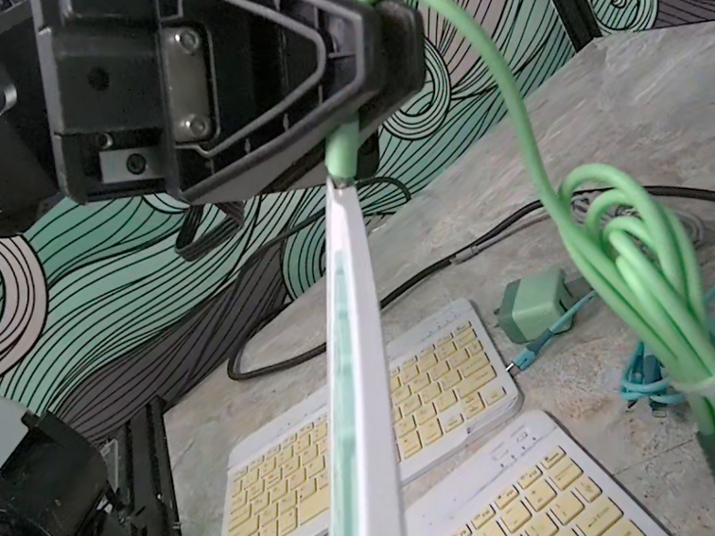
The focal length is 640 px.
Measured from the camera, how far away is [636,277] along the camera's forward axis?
0.399 ft

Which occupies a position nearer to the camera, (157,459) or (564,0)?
(157,459)

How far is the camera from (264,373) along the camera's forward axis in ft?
2.110

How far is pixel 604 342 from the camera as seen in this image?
41.0cm

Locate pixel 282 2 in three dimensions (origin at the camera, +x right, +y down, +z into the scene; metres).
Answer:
(-0.017, -0.058, 0.147)

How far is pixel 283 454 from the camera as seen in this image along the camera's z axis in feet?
1.688

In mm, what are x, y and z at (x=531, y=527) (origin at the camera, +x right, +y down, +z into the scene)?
(91, 126, 336)

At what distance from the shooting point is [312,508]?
1.461 ft

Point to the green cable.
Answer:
[664,295]

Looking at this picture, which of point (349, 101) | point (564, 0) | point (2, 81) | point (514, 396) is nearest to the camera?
point (349, 101)

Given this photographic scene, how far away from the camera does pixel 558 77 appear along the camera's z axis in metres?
0.800

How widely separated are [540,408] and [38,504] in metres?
0.322

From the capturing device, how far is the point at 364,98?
13.3 cm

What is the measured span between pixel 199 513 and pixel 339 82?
46.8 centimetres

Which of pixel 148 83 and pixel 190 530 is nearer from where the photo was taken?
pixel 148 83

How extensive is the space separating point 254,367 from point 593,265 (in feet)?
1.857

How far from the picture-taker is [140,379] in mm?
745

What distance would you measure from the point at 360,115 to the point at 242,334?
25.48 inches
